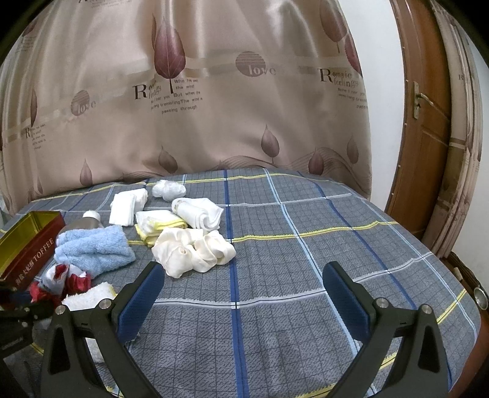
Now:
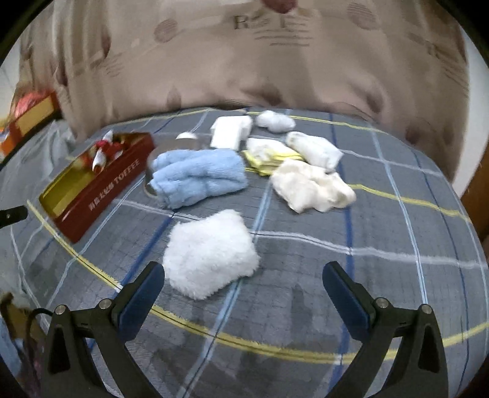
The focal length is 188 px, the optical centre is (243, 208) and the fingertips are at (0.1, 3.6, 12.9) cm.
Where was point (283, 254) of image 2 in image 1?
[163, 319]
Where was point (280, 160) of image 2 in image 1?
[161, 229]
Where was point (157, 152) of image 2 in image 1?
[62, 230]
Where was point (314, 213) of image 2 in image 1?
[194, 275]
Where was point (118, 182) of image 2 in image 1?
[36, 260]
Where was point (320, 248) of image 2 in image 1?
[200, 309]
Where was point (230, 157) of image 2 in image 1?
[115, 233]
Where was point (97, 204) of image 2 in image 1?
[22, 280]
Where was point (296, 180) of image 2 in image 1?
[168, 248]
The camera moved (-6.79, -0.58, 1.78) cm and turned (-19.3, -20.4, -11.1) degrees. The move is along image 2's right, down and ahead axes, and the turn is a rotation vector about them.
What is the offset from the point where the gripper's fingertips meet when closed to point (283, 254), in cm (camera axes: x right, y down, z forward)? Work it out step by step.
Same point in image 1: (163, 319)
Lens distortion: too large to triangulate
Depth by eye ≈ 17.2 cm
Right of the camera ≈ 3.8 cm
Down from the camera ≈ 4.4 cm
Offset = (right, down, depth) − fingertips = (3.8, 4.4, 17.2) − (0.1, 3.6, 12.9) = (3.7, 0.8, 4.3) cm
Between the fingers? no
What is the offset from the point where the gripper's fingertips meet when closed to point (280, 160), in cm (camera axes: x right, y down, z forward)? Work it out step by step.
Same point in image 1: (161, 229)
Lens distortion: too large to triangulate
Depth by eye ≈ 24.5 cm
Right of the camera ≈ 5.0 cm
Down from the camera ≈ -6.5 cm
Offset = (right, down, depth) − fingertips = (5.0, -6.5, 24.5) − (0.1, 3.6, 12.9) = (4.9, -10.1, 11.6) cm
Between the fingers? no
